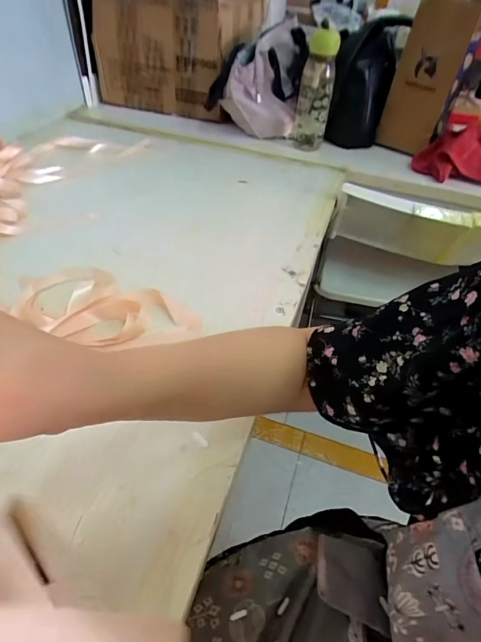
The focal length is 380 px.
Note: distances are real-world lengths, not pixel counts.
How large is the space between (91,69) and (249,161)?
60.0cm

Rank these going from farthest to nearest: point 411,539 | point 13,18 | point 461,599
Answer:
point 13,18 > point 411,539 > point 461,599

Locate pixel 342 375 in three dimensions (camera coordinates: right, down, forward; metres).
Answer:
(0.077, 0.042, 0.288)

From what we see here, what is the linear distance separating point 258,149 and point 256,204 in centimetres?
20.7

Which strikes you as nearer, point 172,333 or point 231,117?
point 172,333

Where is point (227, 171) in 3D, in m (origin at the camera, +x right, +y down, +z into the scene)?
(-0.026, -0.297, 0.755)

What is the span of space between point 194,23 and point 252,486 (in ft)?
3.992

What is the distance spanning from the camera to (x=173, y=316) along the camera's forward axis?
46.8cm

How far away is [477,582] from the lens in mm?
212

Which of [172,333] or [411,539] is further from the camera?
[172,333]

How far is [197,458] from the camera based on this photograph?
1.150 ft

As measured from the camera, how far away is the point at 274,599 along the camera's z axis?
0.387 metres

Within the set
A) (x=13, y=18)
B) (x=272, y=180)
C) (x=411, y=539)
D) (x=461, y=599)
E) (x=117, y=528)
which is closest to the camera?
(x=461, y=599)

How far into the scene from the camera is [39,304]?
0.483m

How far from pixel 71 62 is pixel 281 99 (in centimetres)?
60.6

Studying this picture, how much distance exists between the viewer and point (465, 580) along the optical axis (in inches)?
8.67

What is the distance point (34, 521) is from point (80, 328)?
11.01 inches

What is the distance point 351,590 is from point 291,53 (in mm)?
1064

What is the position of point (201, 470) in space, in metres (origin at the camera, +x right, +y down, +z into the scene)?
(-0.036, 0.136, 0.344)

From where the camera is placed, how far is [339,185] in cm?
79.3

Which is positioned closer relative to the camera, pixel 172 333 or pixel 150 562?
pixel 150 562

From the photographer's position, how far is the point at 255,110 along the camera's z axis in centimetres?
88.7

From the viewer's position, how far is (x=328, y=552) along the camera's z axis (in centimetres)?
34.3
